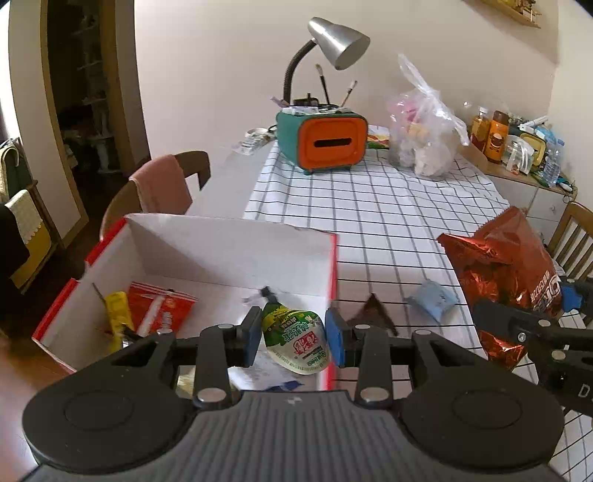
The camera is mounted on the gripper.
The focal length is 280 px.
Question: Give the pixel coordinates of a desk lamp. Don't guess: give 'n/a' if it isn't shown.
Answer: (333, 42)

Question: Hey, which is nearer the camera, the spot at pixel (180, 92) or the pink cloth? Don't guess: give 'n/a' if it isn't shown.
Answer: The pink cloth.

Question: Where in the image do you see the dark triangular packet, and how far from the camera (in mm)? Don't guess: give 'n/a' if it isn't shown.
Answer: (371, 312), 307 millimeters

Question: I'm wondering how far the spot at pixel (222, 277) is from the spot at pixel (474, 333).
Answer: Roughly 359 millimeters.

